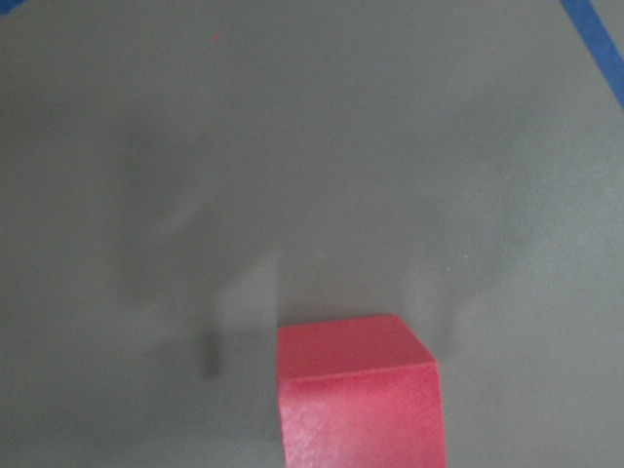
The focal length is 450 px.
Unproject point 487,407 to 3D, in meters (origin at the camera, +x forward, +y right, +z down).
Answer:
(0.195, 0.076, 0.074)

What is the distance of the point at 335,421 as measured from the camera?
135 millimetres

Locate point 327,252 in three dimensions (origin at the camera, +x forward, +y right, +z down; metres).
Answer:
(0.182, 0.006, 0.006)

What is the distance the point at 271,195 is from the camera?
17.8cm

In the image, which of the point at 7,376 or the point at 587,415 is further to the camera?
the point at 587,415

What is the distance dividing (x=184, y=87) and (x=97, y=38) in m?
0.036

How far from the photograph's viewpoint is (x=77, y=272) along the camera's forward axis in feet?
0.577

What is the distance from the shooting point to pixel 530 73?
0.588 feet

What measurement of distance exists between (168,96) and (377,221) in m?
0.094

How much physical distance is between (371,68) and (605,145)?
0.102m

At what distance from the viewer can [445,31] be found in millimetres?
175

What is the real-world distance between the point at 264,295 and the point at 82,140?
91 millimetres

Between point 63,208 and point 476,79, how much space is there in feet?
0.549

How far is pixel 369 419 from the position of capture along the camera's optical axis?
0.446 feet

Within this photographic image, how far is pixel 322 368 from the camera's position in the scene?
0.139 metres

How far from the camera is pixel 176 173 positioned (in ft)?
0.571

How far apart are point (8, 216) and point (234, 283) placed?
3.51 inches

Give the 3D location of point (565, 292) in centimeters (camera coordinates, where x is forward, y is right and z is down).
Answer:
(19.2, 10.8, 2.4)

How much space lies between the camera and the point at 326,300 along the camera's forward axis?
185 millimetres

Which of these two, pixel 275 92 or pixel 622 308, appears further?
pixel 622 308
